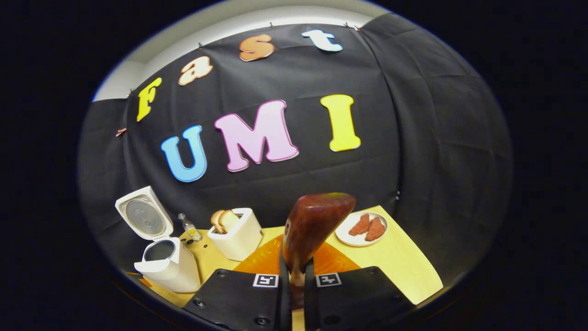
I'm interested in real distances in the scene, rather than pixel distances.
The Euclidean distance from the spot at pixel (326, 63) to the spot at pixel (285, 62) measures 21 cm.
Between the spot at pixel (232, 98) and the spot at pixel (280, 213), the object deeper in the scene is the spot at pixel (280, 213).
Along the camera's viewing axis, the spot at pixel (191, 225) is 55 cm out.
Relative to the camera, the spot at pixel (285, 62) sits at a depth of 55 cm.
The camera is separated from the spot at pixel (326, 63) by 56 cm.
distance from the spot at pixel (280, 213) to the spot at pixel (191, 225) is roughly 49 cm
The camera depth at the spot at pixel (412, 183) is 61 cm.
